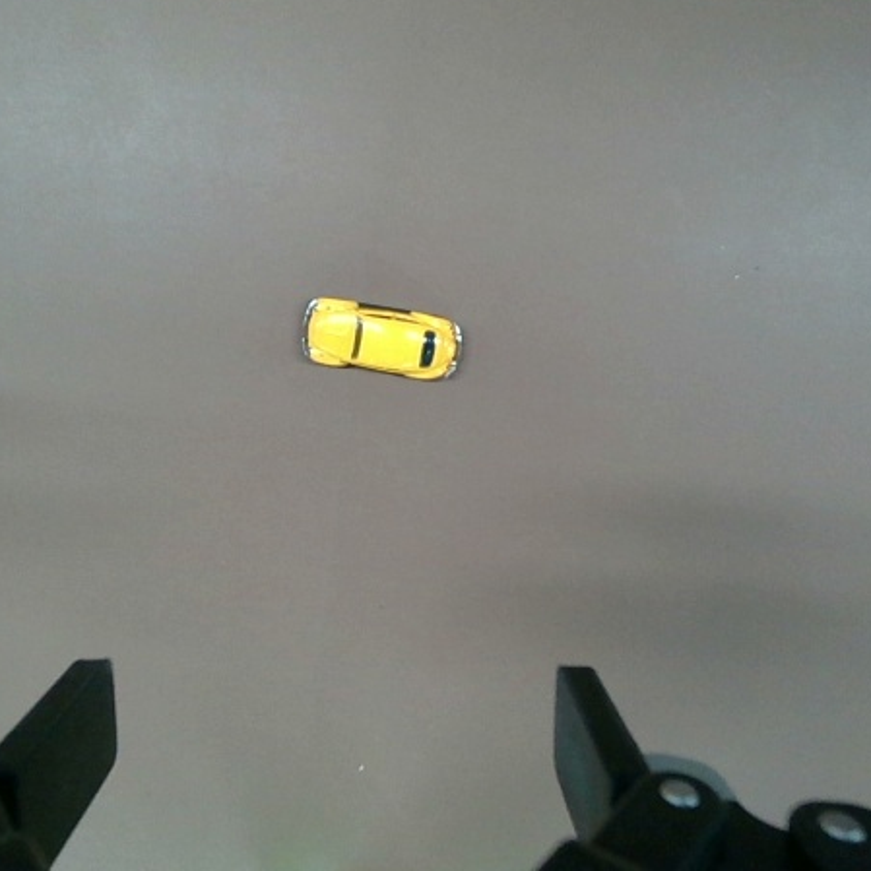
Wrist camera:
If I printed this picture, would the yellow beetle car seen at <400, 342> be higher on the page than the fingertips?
Yes
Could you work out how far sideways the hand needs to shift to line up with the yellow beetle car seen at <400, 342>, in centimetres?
Right 2.1 centimetres
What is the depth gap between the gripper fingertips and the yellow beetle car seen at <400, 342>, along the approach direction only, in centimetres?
Around 36.5 centimetres
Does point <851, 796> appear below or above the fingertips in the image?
Below
